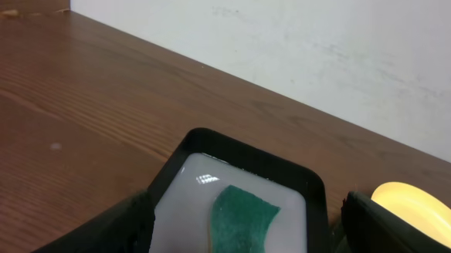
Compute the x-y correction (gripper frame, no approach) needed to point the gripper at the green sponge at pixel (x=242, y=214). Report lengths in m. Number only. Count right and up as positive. (-0.006, -0.130)
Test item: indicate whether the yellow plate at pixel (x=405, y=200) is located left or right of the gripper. right
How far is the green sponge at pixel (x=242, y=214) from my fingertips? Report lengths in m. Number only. 0.171
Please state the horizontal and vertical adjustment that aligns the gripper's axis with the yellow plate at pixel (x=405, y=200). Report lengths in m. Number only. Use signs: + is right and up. (0.231, -0.202)
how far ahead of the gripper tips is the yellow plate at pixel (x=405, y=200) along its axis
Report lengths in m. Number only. 0.203
